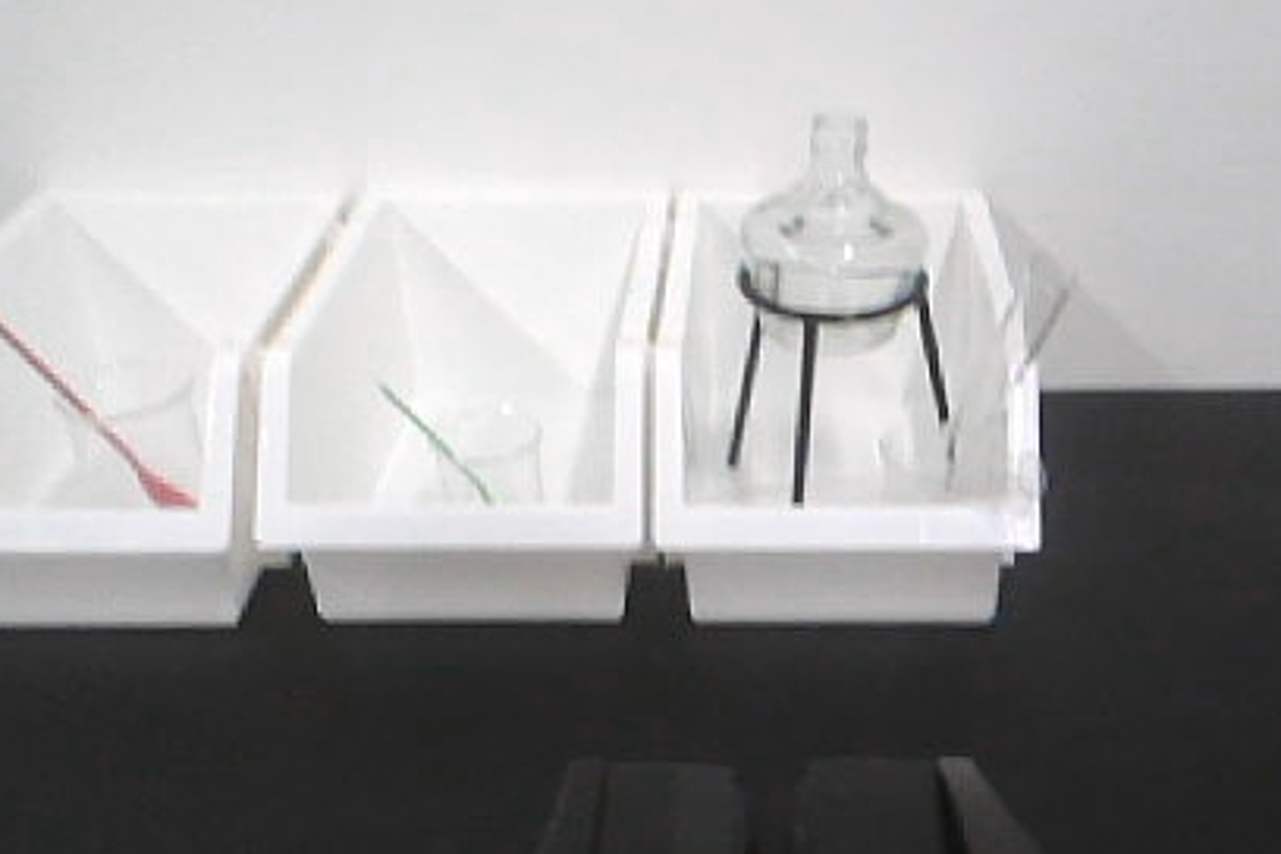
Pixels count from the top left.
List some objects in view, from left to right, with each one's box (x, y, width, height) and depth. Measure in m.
- clear plastic cup: [57, 355, 144, 154]; 0.714 m
- white plastic bin: [257, 192, 409, 430]; 0.793 m
- clear plastic cup: [421, 402, 122, 103]; 0.676 m
- white plastic bin: [653, 192, 386, 433]; 0.609 m
- clear glass bottle: [741, 113, 185, 204]; 0.630 m
- clear plastic cup: [876, 405, 170, 97]; 0.670 m

